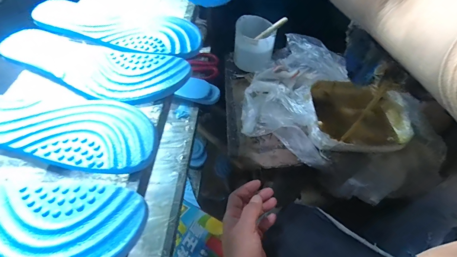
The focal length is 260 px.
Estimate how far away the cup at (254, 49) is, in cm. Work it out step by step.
Opposite edges: (254, 15), (254, 72)
Physical size ≈ 13.3 cm
Size in the image = 72 − 15 = 57 px
Distance = focal length × physical size ÷ size in the image = 260 × 13.3 ÷ 57 = 60.7 cm
